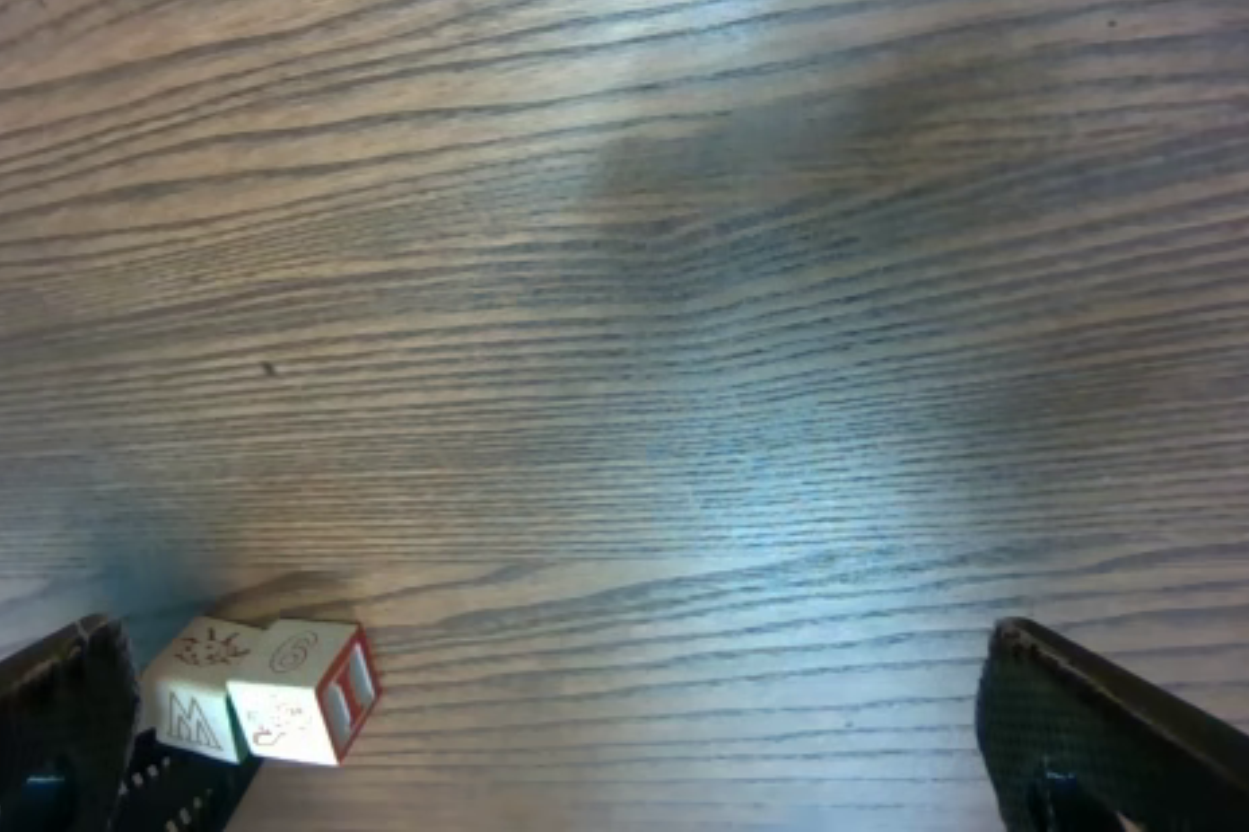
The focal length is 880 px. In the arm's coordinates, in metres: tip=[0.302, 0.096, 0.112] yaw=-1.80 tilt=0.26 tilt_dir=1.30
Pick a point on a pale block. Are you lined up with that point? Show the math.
Pale block: pixel (305, 685)
Spot straight below the gripper: (688, 291)
Offset right in the image: about -0.098 m
Offset up in the image: about -0.121 m
Image right, in the arm's axes = (cos(yaw), sin(yaw)) = (cos(-1.80), sin(-1.80)) = (-0.227, -0.974)
Image up, in the arm's axes = (-sin(yaw), cos(yaw)) = (0.974, -0.227)
Move = offset right * image right + offset up * image up = -0.098 * (-0.227, -0.974) + (-0.121) * (0.974, -0.227) = (-0.096, 0.123) m
Goal = tip + move = (0.302, 0.096) + (-0.096, 0.123) = (0.206, 0.219) m
Length of the move = sqrt((-0.096)^2 + 0.123^2) = 0.156 m
Lined up (within 0.02 m)? 0.156 >= 0.02, so no
